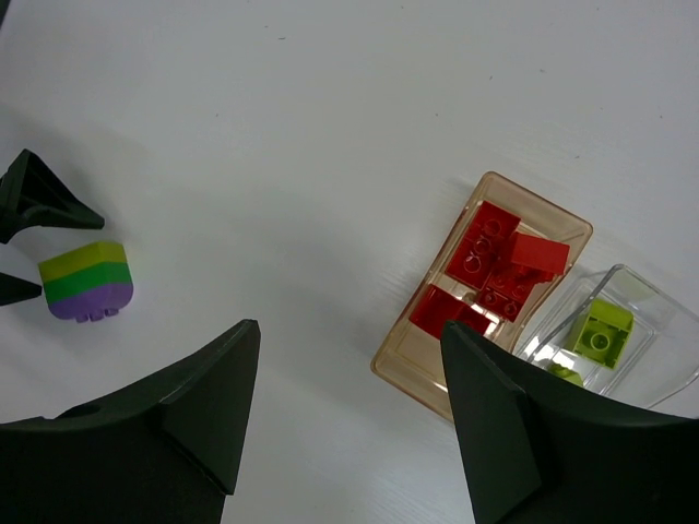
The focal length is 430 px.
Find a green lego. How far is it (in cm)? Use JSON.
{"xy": [601, 332], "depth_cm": 31.5}
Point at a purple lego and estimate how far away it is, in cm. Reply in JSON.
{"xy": [101, 302], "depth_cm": 37.0}
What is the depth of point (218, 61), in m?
0.398
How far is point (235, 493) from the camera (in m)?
0.369
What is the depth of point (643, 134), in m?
0.337
